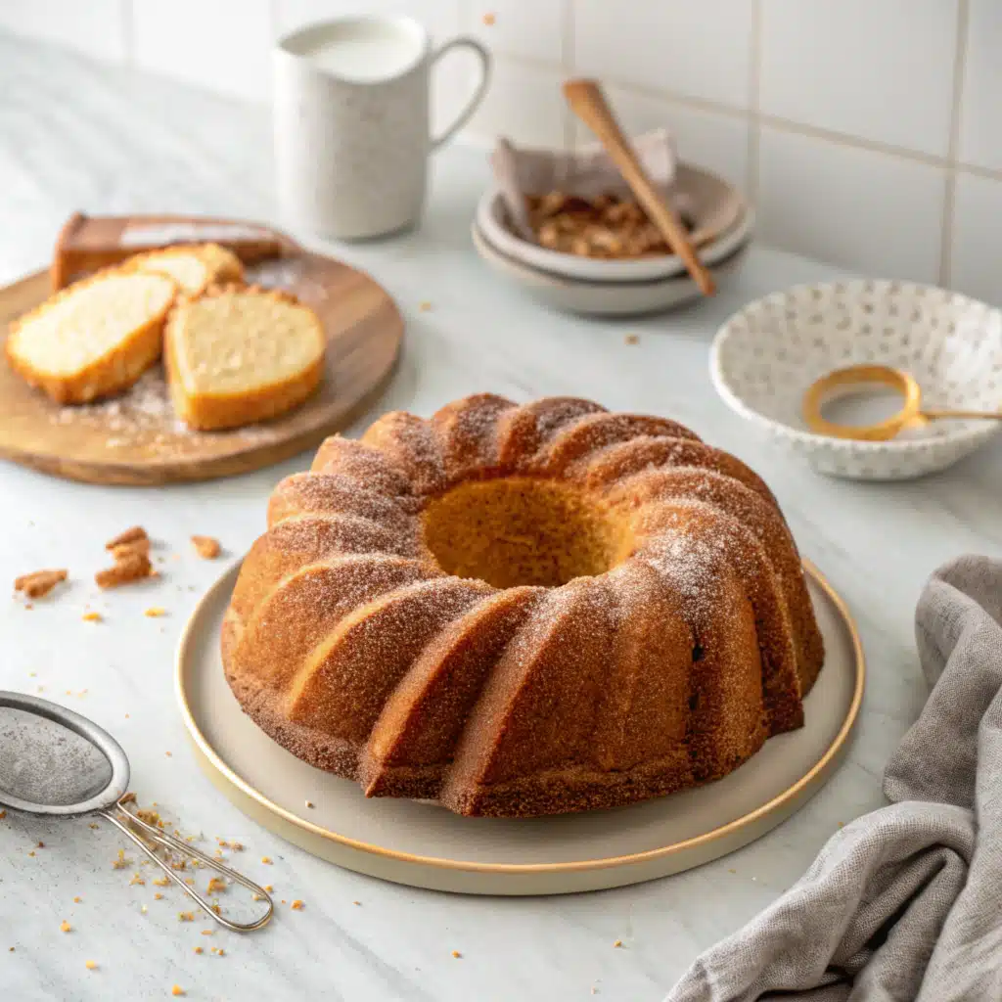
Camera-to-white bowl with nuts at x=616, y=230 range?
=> 1.30m
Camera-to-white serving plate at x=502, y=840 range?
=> 0.95m
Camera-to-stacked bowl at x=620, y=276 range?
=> 1.26m
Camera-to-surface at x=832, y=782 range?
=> 0.99m
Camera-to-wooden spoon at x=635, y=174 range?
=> 1.27m
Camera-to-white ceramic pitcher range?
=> 1.31m
